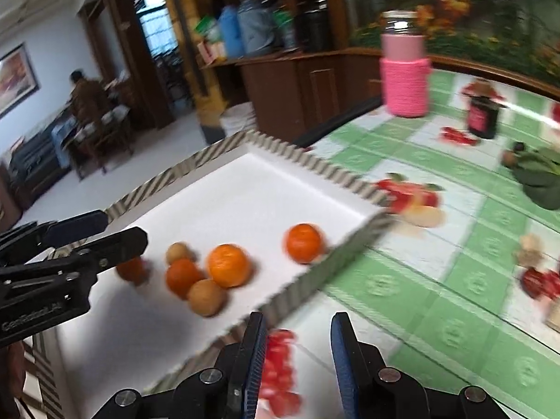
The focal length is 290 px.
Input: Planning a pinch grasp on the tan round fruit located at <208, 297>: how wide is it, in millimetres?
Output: Roughly 27 millimetres
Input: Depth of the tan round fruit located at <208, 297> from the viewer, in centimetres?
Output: Roughly 19.7 centimetres
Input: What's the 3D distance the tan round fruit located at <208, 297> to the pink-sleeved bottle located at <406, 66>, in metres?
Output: Roughly 0.423 metres
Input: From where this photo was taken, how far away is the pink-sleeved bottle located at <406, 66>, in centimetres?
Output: Roughly 34.8 centimetres
